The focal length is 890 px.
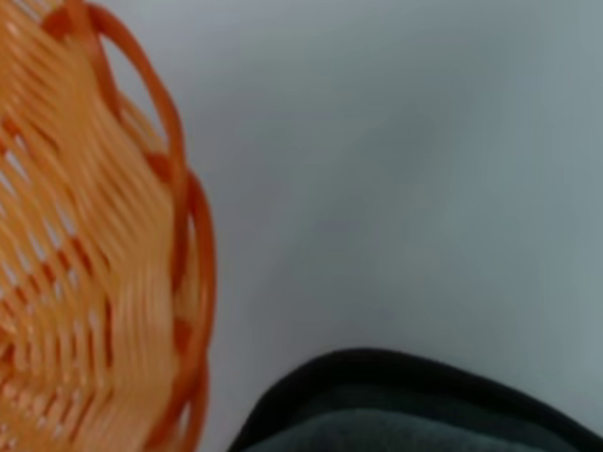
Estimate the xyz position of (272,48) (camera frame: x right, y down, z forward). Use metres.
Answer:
(-0.008, -0.052, 0.265)

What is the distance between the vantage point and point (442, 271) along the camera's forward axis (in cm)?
25.7

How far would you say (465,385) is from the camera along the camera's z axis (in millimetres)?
243

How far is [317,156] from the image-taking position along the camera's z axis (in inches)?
10.26

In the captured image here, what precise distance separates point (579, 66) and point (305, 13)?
0.082 meters

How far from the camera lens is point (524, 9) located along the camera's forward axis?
0.872 ft

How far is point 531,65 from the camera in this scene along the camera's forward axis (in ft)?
0.866

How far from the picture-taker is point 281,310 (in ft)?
0.838

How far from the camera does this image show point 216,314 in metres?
0.256

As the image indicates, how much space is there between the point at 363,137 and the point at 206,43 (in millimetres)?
54

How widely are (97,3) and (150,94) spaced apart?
2.9cm

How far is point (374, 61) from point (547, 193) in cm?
6.4

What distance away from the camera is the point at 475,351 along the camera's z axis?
0.833 ft

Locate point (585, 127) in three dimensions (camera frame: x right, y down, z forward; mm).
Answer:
(83, -29, 262)

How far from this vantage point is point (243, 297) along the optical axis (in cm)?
25.6

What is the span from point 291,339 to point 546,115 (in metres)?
0.099

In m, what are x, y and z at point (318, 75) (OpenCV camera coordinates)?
(0.005, -0.044, 0.264)

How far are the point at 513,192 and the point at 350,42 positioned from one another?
6.5cm
